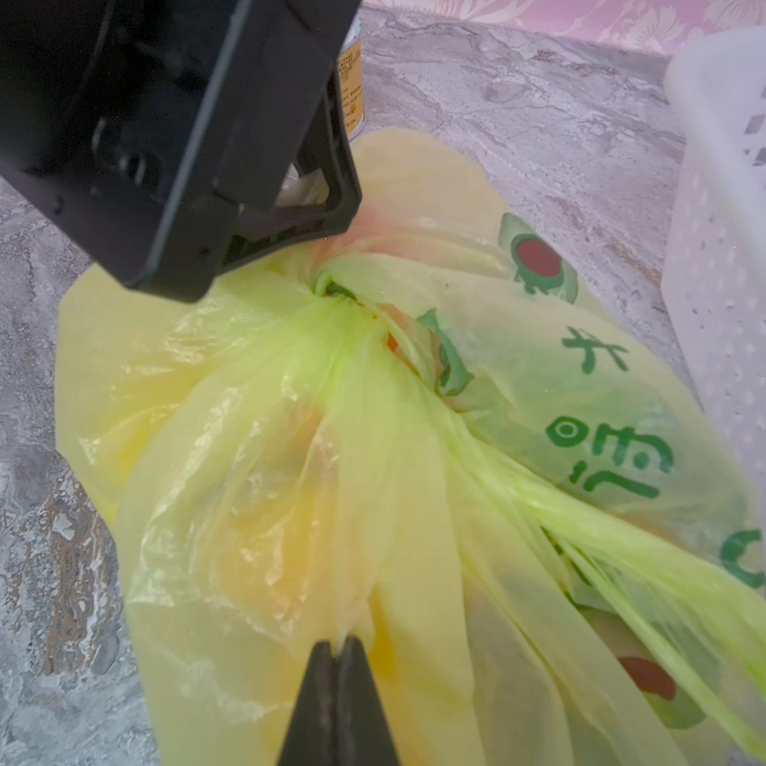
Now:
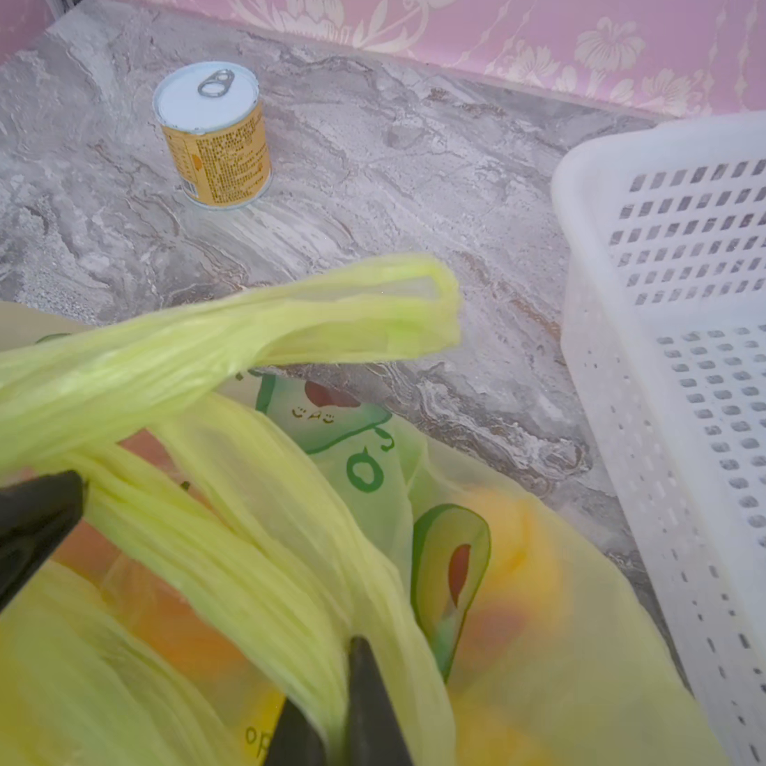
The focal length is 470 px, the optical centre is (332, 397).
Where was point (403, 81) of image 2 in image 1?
[509, 43]
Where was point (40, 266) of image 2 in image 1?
hidden
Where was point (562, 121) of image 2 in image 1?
hidden
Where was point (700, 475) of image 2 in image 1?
out of view
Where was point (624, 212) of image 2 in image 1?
[753, 125]
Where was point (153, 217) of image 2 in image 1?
hidden
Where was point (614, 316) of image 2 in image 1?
[730, 188]
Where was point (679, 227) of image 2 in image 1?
out of view
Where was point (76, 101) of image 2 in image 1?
hidden
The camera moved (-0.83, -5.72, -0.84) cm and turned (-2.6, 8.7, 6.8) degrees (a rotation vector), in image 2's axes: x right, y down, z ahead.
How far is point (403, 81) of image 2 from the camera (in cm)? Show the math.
Same point in image 1: (509, 43)
Lens distortion: small, but non-square pixels can throw off triangulation
Estimated depth ≈ 42.9 cm
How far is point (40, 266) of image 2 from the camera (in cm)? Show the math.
Same point in image 1: hidden, so can't triangulate
Estimated depth ≈ 34.5 cm
